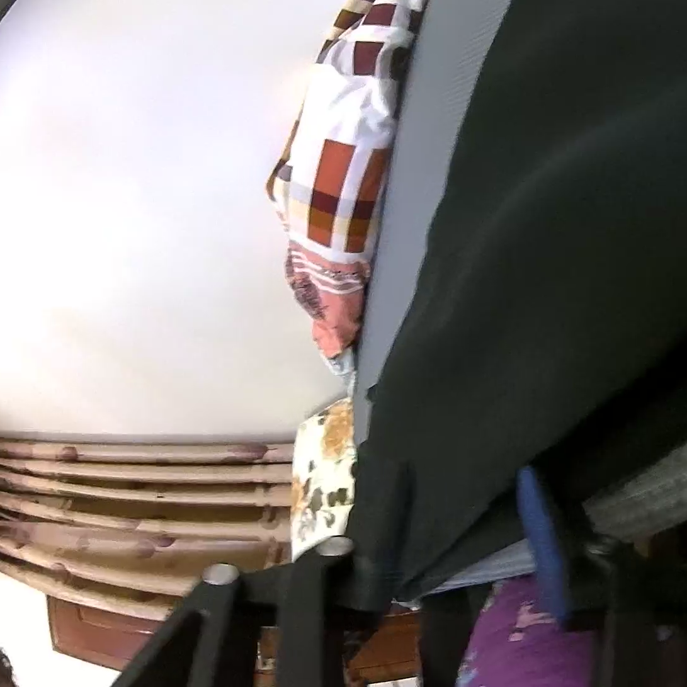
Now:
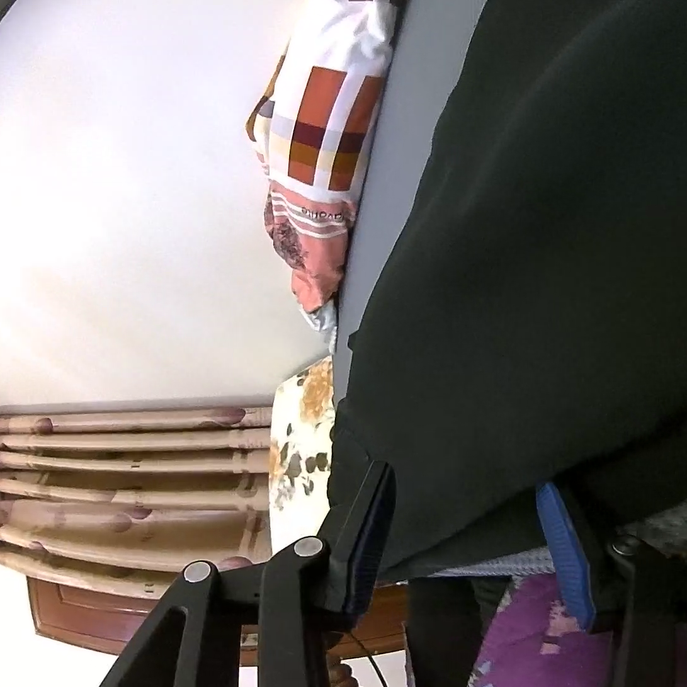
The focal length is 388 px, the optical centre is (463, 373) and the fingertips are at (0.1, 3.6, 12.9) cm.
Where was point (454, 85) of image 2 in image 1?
[445, 181]
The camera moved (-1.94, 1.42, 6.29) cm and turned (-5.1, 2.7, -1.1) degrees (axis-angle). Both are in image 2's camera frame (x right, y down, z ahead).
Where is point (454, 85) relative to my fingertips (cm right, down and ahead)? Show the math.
In image 1: (445, 181)
Lens distortion: too large to triangulate
Depth by eye: about 20.6 cm
Right of the camera: about -0.6 cm
Down from the camera: about -19.1 cm
From the fingertips = (right, down, depth) - fingertips = (-0.6, -19.1, 20.6) - (0.1, 3.6, 12.9) = (-0.7, -22.7, 7.7) cm
If I closed now, would that point be between the fingertips? no
